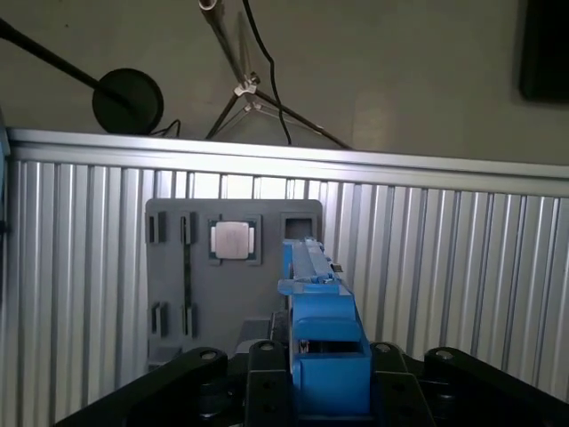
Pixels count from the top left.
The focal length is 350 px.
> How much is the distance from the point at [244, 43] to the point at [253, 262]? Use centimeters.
102.8 centimetres
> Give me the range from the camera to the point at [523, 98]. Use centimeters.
120.4 centimetres
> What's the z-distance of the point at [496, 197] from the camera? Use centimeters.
41.7 centimetres
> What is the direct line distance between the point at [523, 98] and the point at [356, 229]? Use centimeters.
116.2 centimetres
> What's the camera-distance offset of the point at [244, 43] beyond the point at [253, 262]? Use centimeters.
79.0 centimetres
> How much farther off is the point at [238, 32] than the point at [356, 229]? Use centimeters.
77.5 centimetres
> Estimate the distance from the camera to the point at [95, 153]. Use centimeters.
41.3 centimetres
